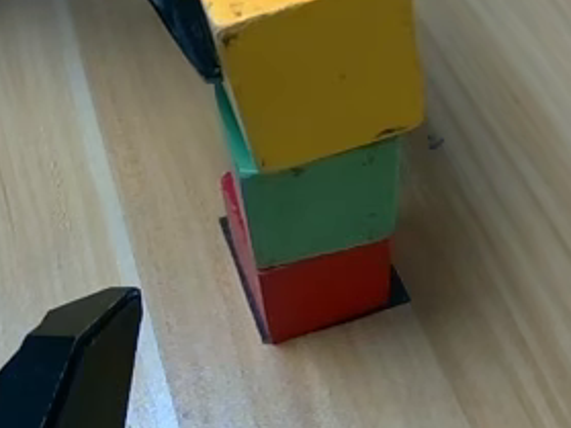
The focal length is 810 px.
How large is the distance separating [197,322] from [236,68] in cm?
10.6

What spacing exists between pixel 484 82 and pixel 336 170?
130mm

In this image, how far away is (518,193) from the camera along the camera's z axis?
27.2cm

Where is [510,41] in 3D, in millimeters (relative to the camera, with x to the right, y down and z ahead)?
(88, -67, 318)

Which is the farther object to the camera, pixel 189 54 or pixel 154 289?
pixel 154 289

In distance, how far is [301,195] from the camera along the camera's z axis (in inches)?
7.93

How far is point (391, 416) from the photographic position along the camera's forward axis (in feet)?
0.746

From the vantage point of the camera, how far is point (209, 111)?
310 mm

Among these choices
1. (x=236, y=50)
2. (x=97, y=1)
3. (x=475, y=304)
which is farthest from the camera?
(x=97, y=1)

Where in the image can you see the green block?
(326, 205)

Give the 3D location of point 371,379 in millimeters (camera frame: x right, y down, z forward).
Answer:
(25, 49, 235)

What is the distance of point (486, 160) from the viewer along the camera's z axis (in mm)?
283

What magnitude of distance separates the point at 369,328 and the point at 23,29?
20.5 centimetres

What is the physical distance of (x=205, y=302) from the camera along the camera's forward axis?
0.846ft

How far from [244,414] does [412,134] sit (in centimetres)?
12.2

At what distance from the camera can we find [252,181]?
0.193m

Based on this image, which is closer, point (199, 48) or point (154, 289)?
point (199, 48)

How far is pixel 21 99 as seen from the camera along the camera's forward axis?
1.061 feet
